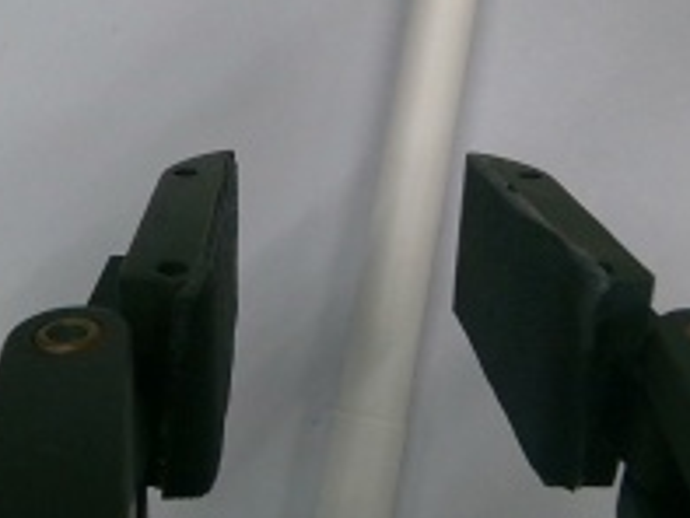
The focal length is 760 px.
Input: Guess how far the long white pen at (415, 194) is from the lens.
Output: Approx. 147 mm.
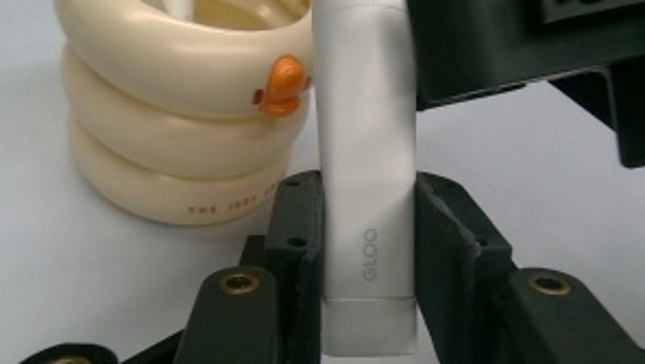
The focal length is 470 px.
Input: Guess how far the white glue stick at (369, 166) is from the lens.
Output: Approx. 90 mm.
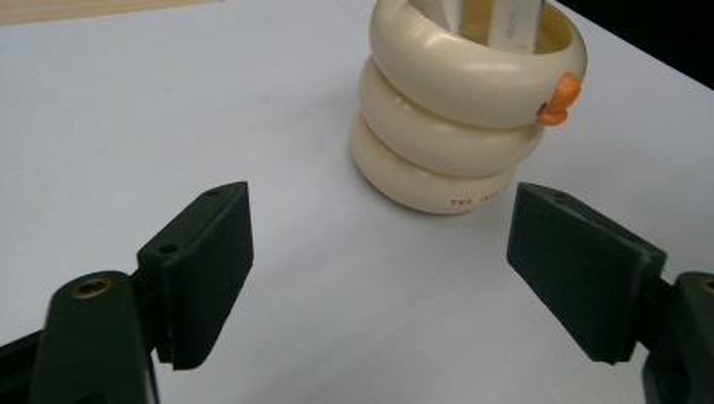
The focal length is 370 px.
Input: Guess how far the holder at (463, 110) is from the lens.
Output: Approx. 151 mm.
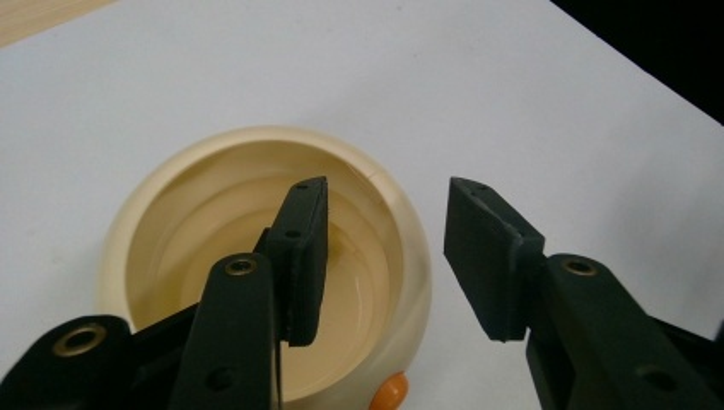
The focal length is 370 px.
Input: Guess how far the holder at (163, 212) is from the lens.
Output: Approx. 109 mm.
